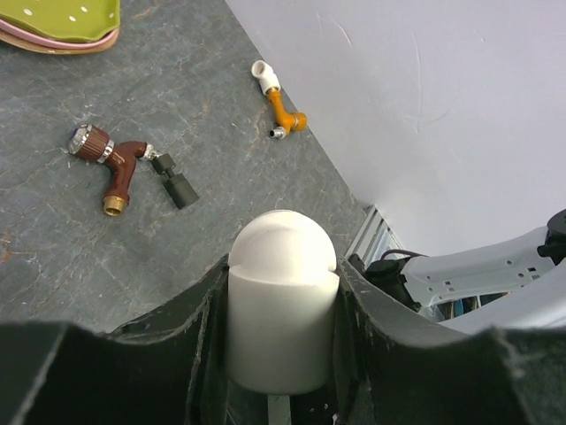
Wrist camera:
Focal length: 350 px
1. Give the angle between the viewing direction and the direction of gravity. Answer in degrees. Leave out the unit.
52
